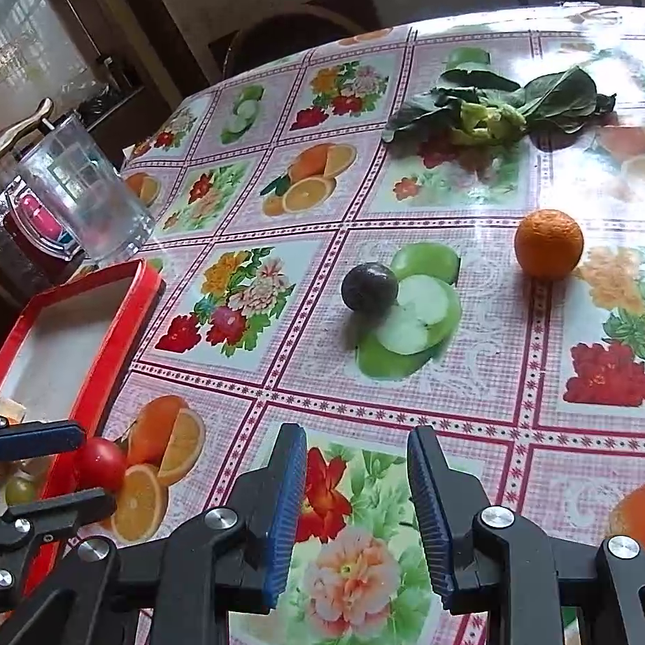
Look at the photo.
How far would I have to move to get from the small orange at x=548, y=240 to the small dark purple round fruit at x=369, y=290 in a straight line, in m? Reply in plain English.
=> The segment joining the small orange at x=548, y=240 and the small dark purple round fruit at x=369, y=290 has a length of 0.089 metres.
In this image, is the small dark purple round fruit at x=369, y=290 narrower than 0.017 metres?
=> no
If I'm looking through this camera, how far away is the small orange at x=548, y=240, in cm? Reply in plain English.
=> From the viewpoint of this photo, the small orange at x=548, y=240 is 17.8 centimetres away.
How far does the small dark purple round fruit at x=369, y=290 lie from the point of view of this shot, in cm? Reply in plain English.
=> The distance from the camera to the small dark purple round fruit at x=369, y=290 is 20.9 centimetres.
